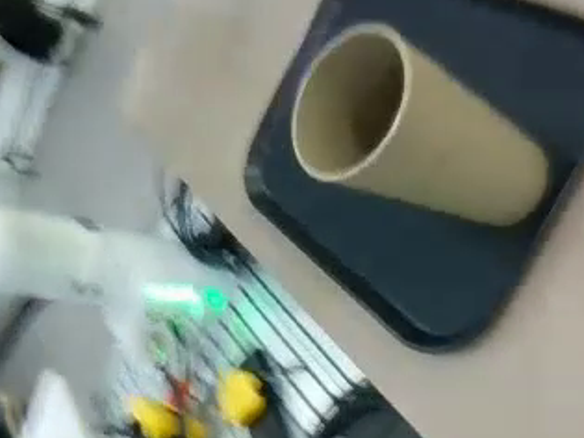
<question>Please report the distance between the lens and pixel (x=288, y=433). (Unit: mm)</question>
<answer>about 768 mm</answer>
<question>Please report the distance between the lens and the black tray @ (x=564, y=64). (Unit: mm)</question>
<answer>about 433 mm</answer>
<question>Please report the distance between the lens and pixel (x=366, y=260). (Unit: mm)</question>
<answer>about 537 mm</answer>
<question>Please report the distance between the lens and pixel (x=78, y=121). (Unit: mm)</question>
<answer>about 3560 mm</answer>
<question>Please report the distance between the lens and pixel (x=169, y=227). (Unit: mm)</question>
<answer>about 1029 mm</answer>
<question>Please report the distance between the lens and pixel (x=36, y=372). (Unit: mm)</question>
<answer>about 3265 mm</answer>
